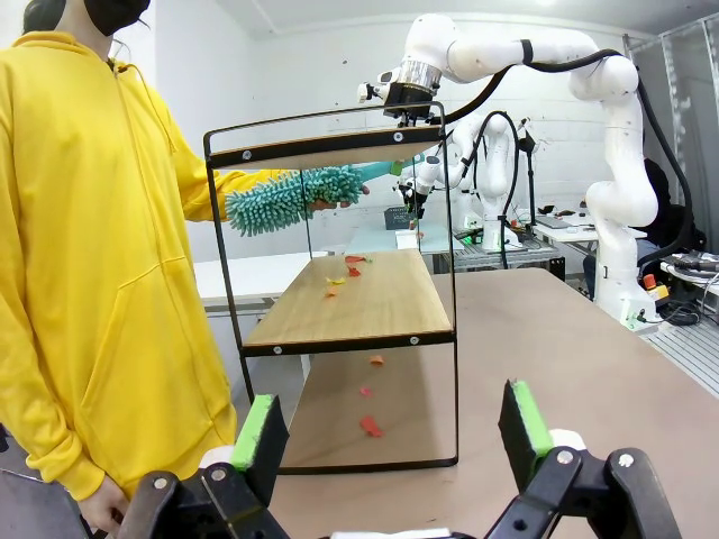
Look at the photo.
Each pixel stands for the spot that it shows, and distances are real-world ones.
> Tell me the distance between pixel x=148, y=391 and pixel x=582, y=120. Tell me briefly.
That's roughly 4.23 metres.
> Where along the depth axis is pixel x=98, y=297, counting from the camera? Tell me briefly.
Its depth is about 0.41 metres.
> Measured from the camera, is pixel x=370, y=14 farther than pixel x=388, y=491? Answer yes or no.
yes
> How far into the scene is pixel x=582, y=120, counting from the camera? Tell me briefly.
About 3.43 metres.
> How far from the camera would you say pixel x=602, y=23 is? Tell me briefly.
Approximately 3.07 metres.
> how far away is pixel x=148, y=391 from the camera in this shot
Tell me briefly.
Approximately 0.47 metres.
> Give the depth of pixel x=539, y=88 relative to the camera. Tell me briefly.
Estimated at 3.38 metres.
